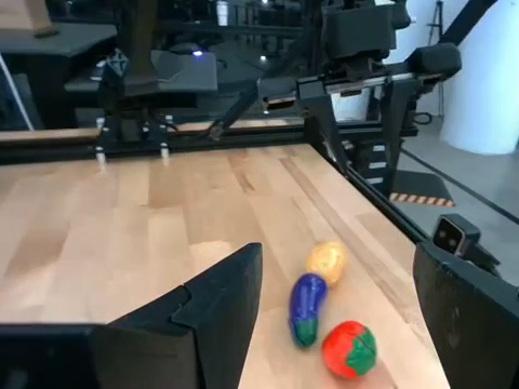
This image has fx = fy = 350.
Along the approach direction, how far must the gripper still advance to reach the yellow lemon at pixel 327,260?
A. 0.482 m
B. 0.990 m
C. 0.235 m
C

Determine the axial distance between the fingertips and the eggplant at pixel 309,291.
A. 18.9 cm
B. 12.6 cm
A

